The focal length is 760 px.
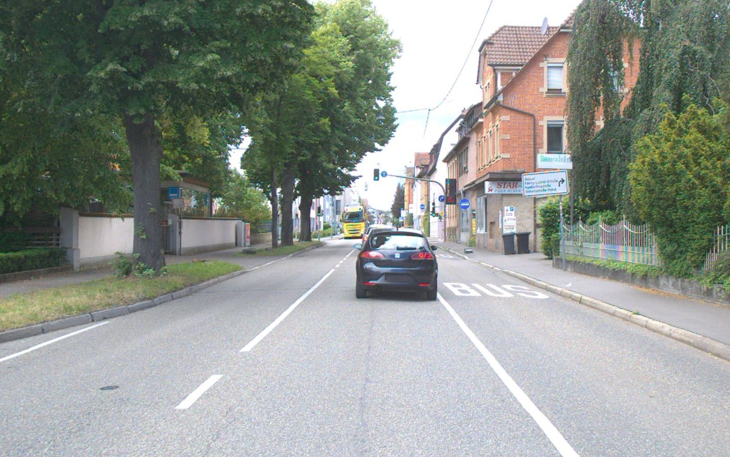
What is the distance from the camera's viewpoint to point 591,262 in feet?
74.5

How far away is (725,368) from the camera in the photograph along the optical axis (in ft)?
27.8

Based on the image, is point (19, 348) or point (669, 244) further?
point (669, 244)

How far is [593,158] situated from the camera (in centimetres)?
3030

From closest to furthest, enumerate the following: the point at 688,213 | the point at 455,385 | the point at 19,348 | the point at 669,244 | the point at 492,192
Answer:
the point at 455,385
the point at 19,348
the point at 688,213
the point at 669,244
the point at 492,192

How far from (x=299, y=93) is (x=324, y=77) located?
7.36ft

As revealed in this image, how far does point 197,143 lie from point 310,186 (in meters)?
23.5

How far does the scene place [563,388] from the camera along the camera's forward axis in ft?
23.9

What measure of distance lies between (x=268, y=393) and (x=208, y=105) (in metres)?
11.7

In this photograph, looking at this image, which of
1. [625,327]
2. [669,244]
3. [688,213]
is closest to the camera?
[625,327]

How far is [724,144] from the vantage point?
53.0 ft

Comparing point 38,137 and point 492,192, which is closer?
point 38,137

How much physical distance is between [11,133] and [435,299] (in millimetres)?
14956

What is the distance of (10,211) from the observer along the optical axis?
24.4m

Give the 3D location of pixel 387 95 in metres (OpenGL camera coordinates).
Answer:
(1.71, 9.56, -57.61)

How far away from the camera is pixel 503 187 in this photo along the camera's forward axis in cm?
3907

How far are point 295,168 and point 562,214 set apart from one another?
68.9 ft

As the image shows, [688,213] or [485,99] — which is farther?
[485,99]

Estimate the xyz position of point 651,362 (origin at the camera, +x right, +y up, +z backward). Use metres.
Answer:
(3.36, -1.50, -8.81)

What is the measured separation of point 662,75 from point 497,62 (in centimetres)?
1785

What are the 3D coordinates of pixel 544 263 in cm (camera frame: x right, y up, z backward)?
(678, -125, -2862)

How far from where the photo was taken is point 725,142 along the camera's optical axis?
46.5 feet

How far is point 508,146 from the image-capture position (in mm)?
39303
